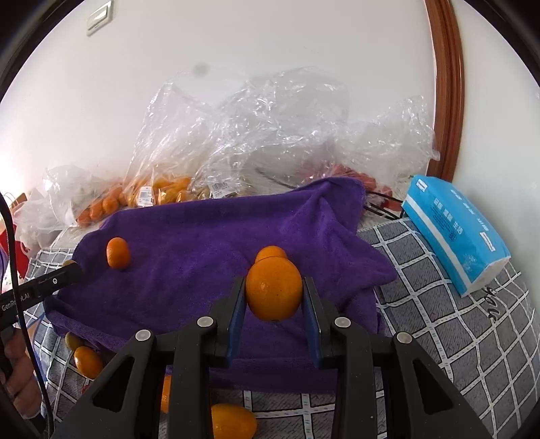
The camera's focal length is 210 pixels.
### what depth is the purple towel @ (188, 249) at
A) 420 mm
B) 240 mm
B) 240 mm

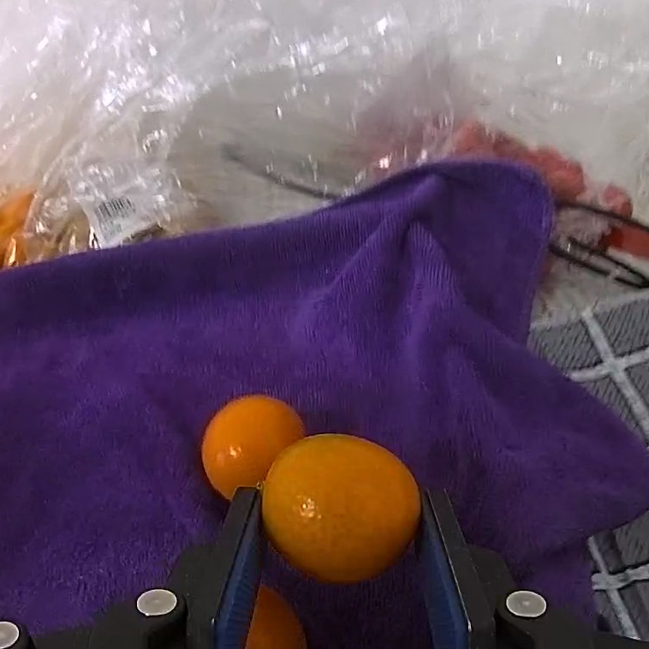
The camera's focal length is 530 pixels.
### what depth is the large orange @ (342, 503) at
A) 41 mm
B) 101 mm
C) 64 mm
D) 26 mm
B) 101 mm

